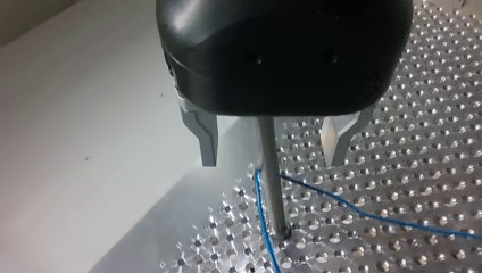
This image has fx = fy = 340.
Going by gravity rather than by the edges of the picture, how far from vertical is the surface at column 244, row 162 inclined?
around 90°

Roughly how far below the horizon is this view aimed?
around 48°

